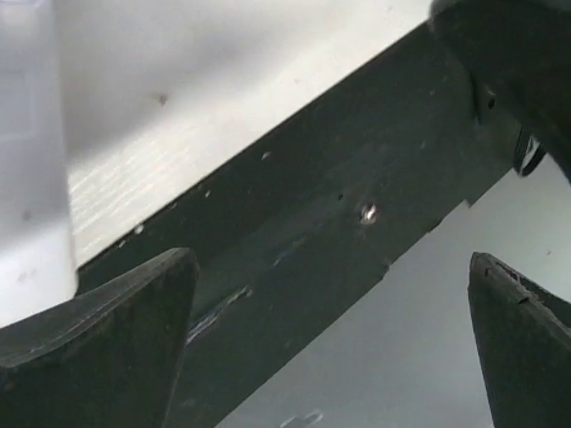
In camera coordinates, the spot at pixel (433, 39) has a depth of twenty-five centimetres.
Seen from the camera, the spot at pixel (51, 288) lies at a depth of twenty centimetres.
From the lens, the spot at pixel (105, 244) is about twenty-one centimetres away.
